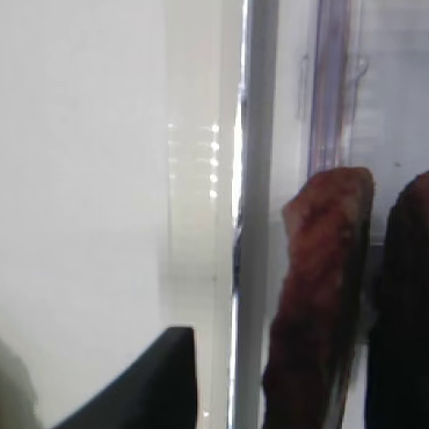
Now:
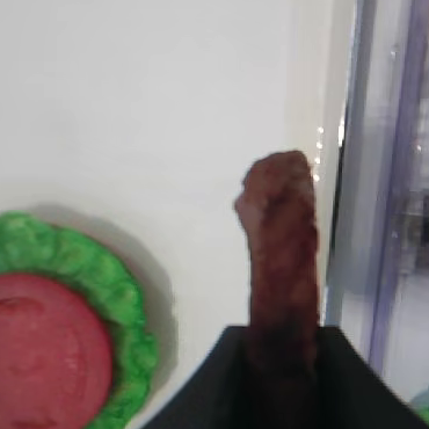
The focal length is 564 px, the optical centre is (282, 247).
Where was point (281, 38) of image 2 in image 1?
[151, 49]
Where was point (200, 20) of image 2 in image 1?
[38, 27]
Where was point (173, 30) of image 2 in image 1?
[3, 42]
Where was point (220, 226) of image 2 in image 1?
[92, 298]
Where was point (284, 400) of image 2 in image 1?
moved
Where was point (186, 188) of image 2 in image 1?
[40, 251]
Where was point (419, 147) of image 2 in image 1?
hidden
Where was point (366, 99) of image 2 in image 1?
[271, 125]
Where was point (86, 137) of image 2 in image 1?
out of view
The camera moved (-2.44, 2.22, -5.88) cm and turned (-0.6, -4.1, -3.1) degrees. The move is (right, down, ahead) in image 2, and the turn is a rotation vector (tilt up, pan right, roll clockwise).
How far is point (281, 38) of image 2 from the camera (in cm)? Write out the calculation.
Match in image 1: (151, 49)
Lens distortion: small
With the camera's turn undone = (151, 49) rotated by (0.6, 4.1, 3.1) degrees = (203, 39)
Disparity in x = 203 - 281 = -78 px
Pixels from centre = 203 - 282 = -79 px
Depth = (focal length · move right - pixels from centre · move ahead) / disparity = (564 · (-2.44) - (-79) · (-5.88)) / (-78) = (-1376.16 - 464.52) / (-78) = -1840.68 / (-78) = 23.6 cm
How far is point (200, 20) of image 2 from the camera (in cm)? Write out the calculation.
Match in image 1: (38, 27)
Lens distortion: small
With the camera's turn undone = (38, 27) rotated by (0.6, 4.1, 3.1) degrees = (96, 15)
Disparity in x = 96 - 200 = -104 px
Pixels from centre = 96 - 282 = -186 px
Depth = (focal length · move right - pixels from centre · move ahead) / disparity = (564 · (-2.44) - (-186) · (-5.88)) / (-104) = (-1376.16 - 1093.68) / (-104) = -2469.84 / (-104) = 23.7 cm
